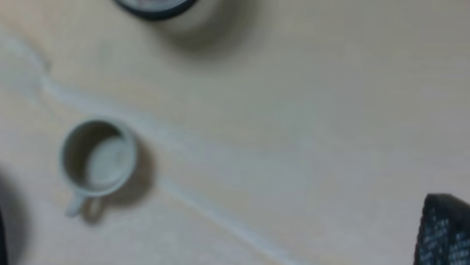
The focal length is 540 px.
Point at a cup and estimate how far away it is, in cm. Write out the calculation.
Position in the image: (100, 154)
Endpoints: (95, 119), (103, 196)
Size in the image = sqrt((103 - 95)^2 + (196 - 119)^2) = 77 px
Real size: about 5.6 cm
Depth = focal length * real size / size in the image = 540 * 5.6 / 77 = 39.3 cm
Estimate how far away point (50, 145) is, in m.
0.415
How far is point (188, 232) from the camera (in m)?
0.420
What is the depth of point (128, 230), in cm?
41.6
